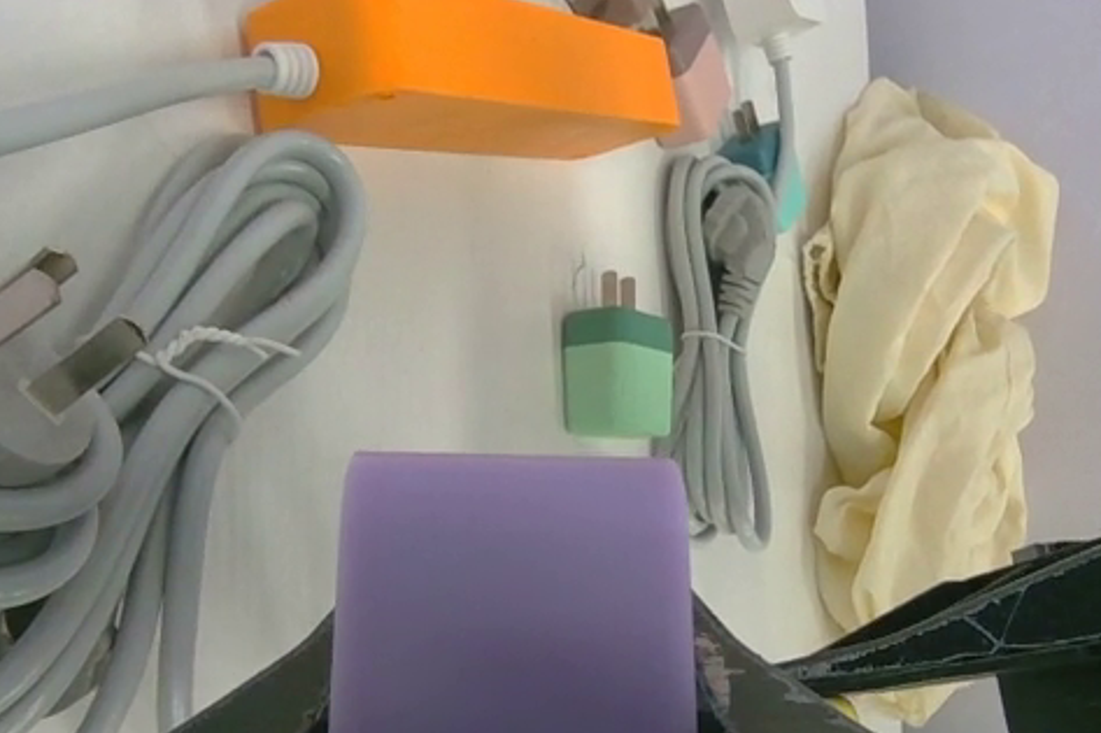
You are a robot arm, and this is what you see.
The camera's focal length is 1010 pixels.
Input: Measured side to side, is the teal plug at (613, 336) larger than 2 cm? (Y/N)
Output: Y.
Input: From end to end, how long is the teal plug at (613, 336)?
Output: 6.2 cm.
